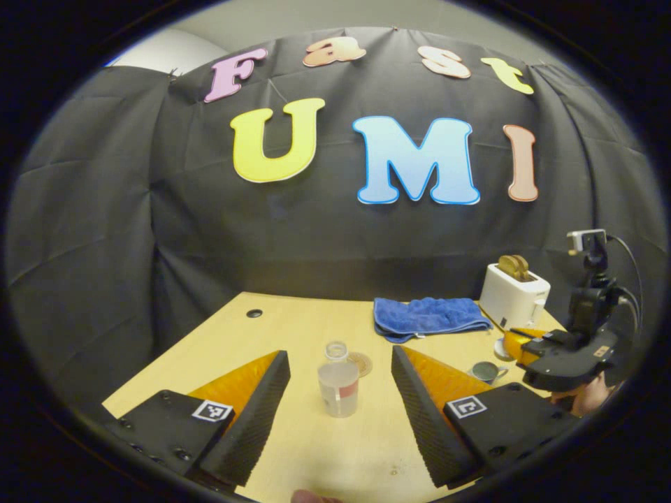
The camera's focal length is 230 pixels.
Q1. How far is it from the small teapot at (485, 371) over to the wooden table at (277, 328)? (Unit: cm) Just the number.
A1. 56.8

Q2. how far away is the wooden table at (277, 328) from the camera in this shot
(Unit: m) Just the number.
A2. 0.623

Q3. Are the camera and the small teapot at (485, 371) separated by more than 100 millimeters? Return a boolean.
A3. true

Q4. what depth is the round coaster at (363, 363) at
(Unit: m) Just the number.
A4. 0.466

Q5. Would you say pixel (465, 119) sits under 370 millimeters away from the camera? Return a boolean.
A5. false

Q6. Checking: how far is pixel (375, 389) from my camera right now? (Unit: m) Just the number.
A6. 0.377

